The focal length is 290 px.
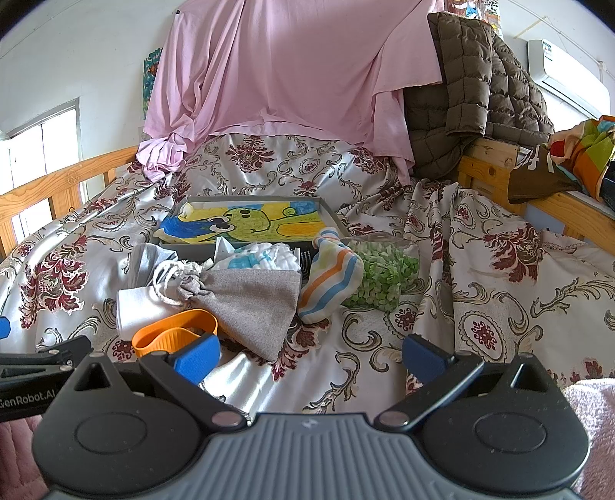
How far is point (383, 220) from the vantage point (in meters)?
0.70

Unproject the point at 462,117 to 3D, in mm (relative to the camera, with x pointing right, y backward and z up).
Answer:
(430, -644, 429)

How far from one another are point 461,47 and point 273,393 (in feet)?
3.37

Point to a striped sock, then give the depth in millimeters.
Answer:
[331,285], 369 millimeters

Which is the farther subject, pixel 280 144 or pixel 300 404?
pixel 280 144

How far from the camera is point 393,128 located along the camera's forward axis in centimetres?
83.1

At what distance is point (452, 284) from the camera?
405 mm

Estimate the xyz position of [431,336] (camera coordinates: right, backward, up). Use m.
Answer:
(0.147, -0.322, -0.084)

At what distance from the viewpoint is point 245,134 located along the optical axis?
873 millimetres

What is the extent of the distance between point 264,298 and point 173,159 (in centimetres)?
80.1

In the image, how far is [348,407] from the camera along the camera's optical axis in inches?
10.24

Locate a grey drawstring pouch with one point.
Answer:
(246, 296)

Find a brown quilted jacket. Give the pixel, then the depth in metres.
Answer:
(481, 96), 0.599 metres

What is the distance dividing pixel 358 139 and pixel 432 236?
2.276ft

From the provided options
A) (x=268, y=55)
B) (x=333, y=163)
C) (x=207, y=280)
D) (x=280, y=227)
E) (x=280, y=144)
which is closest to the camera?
(x=207, y=280)

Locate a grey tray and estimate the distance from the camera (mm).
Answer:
[331,215], 656 mm

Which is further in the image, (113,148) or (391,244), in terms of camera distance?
(113,148)

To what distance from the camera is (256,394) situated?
262 mm

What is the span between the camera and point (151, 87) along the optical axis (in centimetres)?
101.7

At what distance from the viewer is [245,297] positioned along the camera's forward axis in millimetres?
326

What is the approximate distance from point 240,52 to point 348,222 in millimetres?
950

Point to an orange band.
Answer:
(173, 335)

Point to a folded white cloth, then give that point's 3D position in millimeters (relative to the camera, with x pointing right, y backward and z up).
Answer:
[135,312], at (-209, -290, -52)
